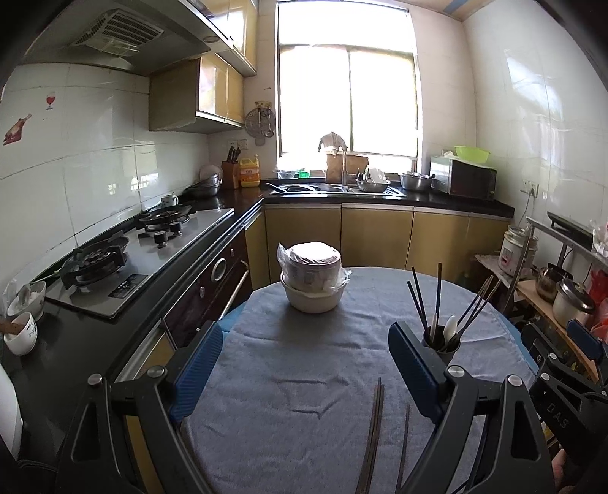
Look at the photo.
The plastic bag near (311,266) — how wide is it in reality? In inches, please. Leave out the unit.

6.1

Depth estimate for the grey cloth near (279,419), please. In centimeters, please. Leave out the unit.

34.1

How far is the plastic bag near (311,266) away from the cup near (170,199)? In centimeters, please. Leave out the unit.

86.6

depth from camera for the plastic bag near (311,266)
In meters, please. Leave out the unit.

0.550

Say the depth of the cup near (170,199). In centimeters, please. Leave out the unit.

98.9

